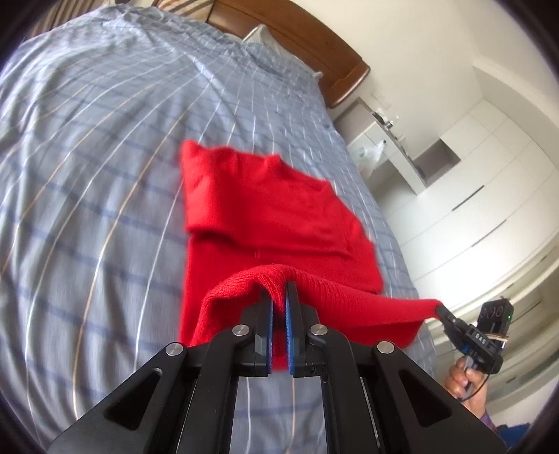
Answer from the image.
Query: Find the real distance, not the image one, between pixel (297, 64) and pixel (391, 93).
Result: 105.2cm
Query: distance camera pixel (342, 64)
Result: 127.8cm
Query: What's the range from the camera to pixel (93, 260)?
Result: 12.5cm
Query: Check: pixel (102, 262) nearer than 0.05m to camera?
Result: no
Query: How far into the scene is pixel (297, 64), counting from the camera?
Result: 113.1cm
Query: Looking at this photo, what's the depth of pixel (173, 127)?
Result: 26.6cm
